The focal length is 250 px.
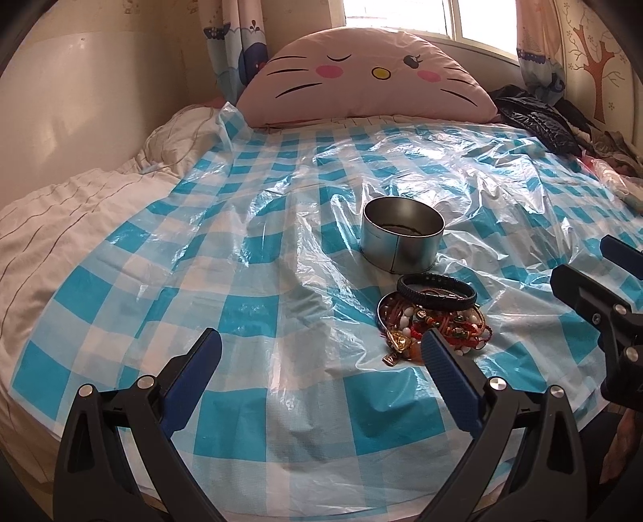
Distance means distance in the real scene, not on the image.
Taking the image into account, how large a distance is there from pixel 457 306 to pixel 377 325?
0.073 metres

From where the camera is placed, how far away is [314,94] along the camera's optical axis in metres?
0.770

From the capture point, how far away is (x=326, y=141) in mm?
717

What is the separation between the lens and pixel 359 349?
0.171 metres

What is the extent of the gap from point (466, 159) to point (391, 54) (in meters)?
0.565

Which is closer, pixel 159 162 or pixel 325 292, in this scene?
pixel 325 292

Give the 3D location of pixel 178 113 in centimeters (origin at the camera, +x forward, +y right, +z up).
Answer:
(69.8, -53.2, 55.7)

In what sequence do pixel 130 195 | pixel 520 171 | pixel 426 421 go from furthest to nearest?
pixel 520 171
pixel 130 195
pixel 426 421

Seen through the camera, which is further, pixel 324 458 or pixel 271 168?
pixel 271 168

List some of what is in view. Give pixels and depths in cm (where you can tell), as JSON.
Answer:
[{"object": "white crumpled quilt", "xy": [72, 200]}, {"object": "round metal tin", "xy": [403, 239], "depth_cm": 24.5}, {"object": "large pink cat-face cushion", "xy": [365, 80], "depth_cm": 73.8}, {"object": "black braided bracelet", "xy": [435, 290]}]

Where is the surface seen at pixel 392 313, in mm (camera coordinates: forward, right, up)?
(217, 67, -48)

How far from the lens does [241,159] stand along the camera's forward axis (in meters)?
0.622

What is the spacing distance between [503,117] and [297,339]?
1.181 metres

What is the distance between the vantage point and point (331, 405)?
14.4 centimetres

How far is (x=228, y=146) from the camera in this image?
0.605 metres

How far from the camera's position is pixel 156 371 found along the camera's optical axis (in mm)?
155

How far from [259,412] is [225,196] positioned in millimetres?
395

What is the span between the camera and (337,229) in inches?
12.73
